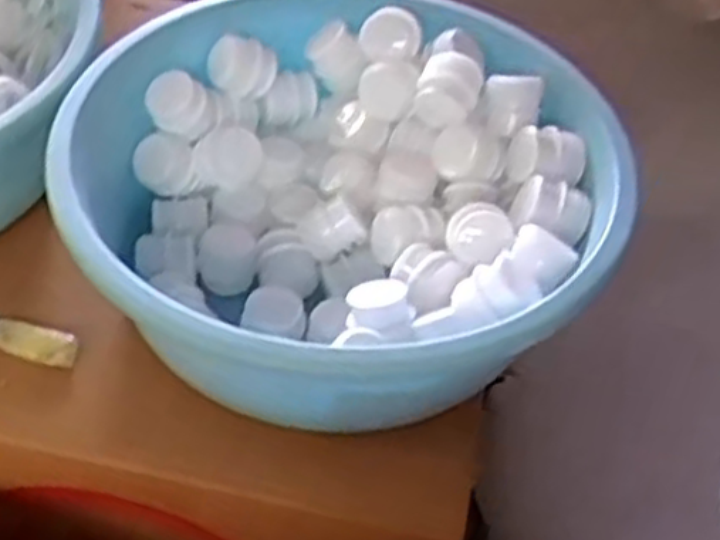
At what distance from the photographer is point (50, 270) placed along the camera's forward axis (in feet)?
2.291

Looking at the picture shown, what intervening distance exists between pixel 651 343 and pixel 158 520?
104.8 centimetres

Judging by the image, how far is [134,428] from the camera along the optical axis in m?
0.641

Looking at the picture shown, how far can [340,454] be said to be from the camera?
2.103 ft

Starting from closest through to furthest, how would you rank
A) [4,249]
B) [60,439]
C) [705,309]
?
[60,439] < [4,249] < [705,309]

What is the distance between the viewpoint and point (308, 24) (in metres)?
0.857

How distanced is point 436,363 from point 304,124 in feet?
1.135

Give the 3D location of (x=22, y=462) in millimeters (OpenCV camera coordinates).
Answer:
(-231, 132, 650)

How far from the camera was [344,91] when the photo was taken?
2.713 feet

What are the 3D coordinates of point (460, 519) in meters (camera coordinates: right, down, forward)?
(0.064, 0.159, 0.628)

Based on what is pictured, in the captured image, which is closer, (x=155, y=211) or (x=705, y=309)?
(x=155, y=211)

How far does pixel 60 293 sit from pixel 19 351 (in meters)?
0.051

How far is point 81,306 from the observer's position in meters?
0.684

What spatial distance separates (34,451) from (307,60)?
1.239 feet

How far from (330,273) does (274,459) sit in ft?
0.498

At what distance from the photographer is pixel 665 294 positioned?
1523 mm

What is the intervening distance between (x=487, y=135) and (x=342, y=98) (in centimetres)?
13.7

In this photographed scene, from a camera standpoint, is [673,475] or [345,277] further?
[673,475]

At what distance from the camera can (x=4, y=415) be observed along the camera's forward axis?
64.3cm

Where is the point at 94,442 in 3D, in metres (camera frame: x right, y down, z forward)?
(-0.176, 0.114, 0.634)

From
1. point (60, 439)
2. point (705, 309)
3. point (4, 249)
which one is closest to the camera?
point (60, 439)

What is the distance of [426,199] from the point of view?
744mm

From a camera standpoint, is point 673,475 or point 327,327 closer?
point 327,327
